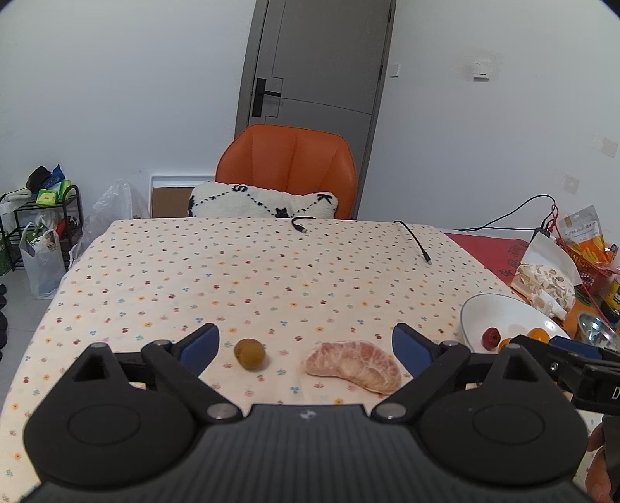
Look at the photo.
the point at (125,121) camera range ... 128.3 centimeters
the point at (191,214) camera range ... 85.9 centimeters
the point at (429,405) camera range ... 6.4 centimeters
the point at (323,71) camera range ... 148.6 centimeters
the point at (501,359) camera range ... 7.5 centimeters
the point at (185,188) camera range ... 150.9 centimeters
